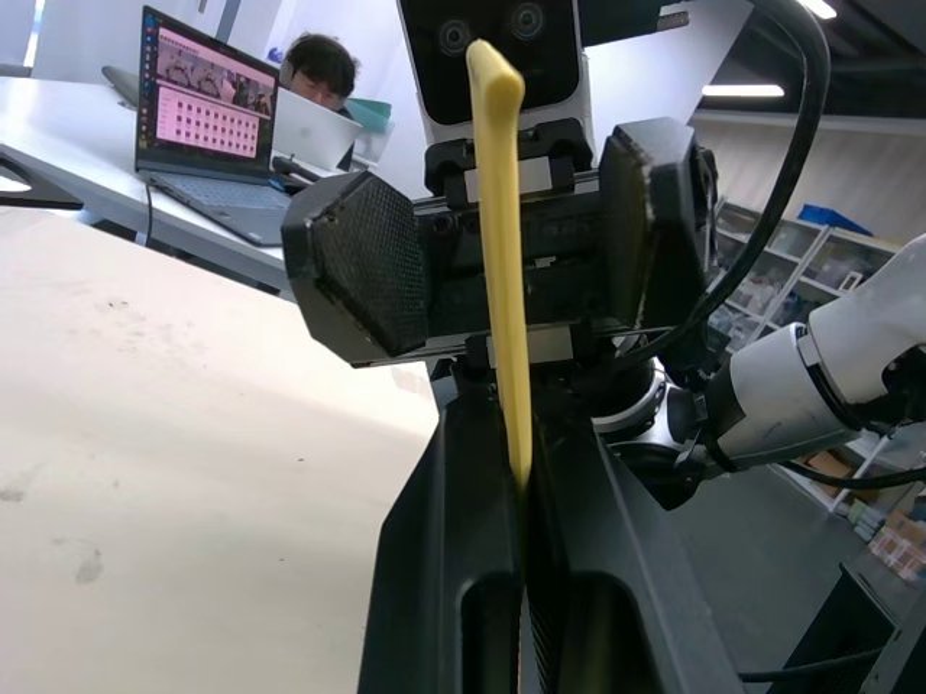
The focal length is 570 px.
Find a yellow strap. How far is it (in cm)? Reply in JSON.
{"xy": [497, 86], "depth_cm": 5.8}
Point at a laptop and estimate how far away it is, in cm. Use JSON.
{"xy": [207, 94], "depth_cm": 93.1}
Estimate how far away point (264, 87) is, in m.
1.03
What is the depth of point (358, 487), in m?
0.38
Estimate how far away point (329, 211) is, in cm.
7.8
